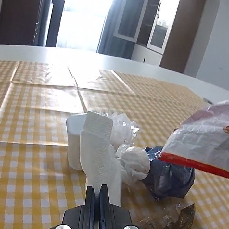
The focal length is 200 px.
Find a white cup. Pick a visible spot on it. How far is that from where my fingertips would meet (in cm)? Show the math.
Where the fingertips would meet: pixel (95, 196), depth ≈ 13.1 cm
White cup: pixel (74, 137), depth ≈ 26.0 cm
Forward = object depth − fingertip depth = 26.0 − 13.1 = 12.9 cm
Right of the fingertips ≈ -2.8 cm
Down from the fingertips ≈ -4.4 cm
Distance = √(forward² + right² + down²) = √(12.9² + (-2.8)² + (-4.4)²) = 13.9 cm
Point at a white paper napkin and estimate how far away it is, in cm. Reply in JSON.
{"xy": [98, 152], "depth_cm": 12.3}
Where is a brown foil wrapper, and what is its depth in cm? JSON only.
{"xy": [171, 221], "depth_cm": 22.6}
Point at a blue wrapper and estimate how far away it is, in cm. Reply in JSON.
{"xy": [171, 179], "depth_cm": 26.2}
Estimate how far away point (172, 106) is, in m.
0.619
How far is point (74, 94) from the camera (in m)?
0.509
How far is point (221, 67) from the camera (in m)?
2.175
